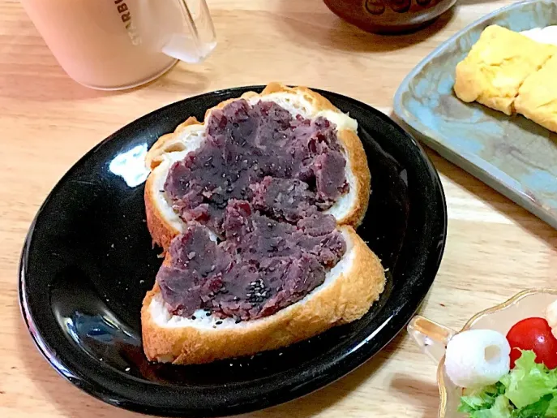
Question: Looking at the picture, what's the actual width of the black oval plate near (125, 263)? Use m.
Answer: 0.208 metres

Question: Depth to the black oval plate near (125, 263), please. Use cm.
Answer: 61.0 centimetres

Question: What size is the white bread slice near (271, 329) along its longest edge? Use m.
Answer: 0.116 metres

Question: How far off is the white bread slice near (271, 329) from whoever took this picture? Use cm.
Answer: 55.2 centimetres

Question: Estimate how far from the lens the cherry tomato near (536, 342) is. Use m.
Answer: 0.515 metres

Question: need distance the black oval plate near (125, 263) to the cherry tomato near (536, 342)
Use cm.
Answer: 22.1 centimetres

